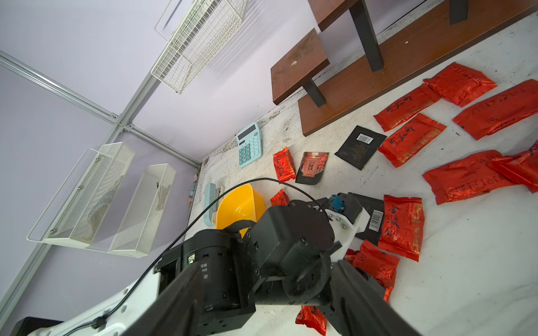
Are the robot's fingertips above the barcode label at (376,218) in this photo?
No.
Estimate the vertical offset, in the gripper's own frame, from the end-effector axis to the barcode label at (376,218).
156 mm down.
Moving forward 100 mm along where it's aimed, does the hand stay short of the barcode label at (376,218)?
Yes.
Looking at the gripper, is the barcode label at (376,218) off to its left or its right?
Right.
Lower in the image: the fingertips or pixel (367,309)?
Pixel (367,309).
